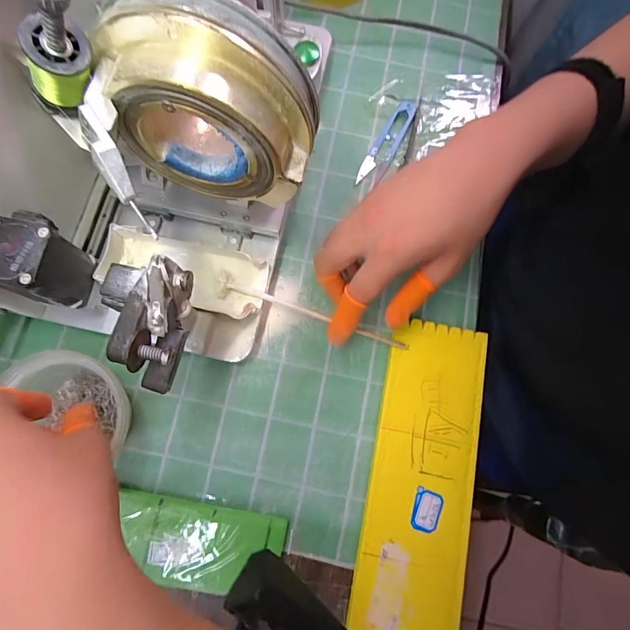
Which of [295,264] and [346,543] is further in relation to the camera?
[295,264]

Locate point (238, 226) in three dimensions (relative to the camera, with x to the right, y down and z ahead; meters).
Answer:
(-0.065, -0.075, 0.323)

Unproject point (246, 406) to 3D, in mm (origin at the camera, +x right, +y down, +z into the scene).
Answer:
(-58, 78, 325)

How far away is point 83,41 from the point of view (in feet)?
0.577

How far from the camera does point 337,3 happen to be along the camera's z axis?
440 mm

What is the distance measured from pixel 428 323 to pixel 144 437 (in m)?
0.258

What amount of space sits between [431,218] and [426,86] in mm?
236

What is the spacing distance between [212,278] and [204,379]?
87 millimetres

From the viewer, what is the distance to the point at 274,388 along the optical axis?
329mm

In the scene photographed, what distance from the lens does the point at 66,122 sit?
20.1 centimetres

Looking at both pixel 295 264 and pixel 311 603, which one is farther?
pixel 295 264

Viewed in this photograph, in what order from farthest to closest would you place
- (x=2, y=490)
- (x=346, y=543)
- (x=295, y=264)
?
(x=295, y=264) > (x=346, y=543) > (x=2, y=490)

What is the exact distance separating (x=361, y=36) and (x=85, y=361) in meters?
0.421

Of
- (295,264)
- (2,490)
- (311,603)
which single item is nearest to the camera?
(2,490)

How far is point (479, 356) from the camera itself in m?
0.331

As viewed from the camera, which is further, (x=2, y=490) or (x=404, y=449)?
(x=404, y=449)

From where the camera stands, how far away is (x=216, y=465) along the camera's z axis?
0.313m

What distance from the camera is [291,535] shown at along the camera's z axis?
0.300 m

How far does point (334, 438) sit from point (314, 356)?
71mm

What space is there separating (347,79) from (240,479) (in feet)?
1.325

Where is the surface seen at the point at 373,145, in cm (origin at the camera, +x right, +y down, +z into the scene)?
(5.9, -17.1, 38.6)

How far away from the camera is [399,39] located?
0.417 m

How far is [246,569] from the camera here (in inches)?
8.79
